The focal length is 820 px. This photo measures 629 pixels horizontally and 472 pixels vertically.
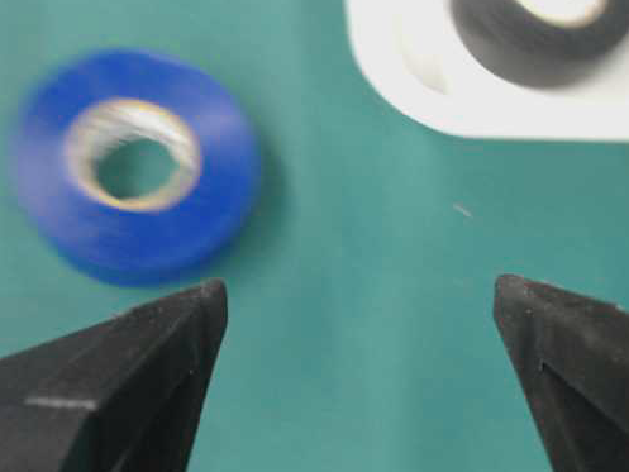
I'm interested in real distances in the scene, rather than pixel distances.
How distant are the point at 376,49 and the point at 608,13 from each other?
99 millimetres

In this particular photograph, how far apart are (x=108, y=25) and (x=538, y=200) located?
16.4 cm

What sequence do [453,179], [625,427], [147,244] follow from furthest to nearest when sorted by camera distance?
[453,179] > [147,244] > [625,427]

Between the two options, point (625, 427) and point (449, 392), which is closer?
point (625, 427)

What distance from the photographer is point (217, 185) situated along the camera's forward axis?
0.26 meters

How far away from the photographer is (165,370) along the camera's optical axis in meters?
0.12

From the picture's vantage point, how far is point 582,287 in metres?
0.28

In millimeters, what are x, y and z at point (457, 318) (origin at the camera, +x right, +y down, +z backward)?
(47, 27, -271)

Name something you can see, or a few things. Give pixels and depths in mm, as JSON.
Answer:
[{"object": "blue roll", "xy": [138, 162], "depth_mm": 275}]

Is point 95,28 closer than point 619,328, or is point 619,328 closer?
point 619,328

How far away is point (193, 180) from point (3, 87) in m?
0.08

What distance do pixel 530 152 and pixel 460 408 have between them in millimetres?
98

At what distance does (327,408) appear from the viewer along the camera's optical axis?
0.26 meters

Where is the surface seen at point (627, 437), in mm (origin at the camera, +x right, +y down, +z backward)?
(47, 30, -121)

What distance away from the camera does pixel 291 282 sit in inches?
10.55

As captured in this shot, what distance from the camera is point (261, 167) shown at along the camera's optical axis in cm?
28.1

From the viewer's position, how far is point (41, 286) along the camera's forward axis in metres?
0.26

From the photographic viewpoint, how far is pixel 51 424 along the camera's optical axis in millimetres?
82
